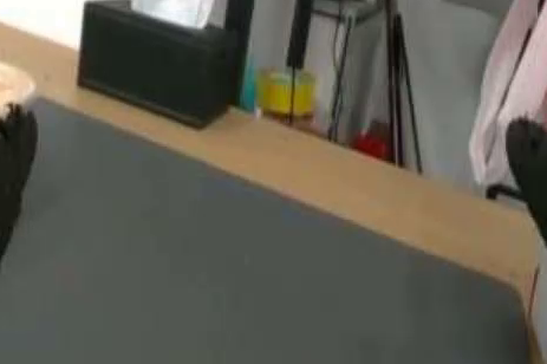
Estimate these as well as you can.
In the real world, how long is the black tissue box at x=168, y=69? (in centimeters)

around 23.3 cm

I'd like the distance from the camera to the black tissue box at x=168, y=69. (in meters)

around 0.797 m

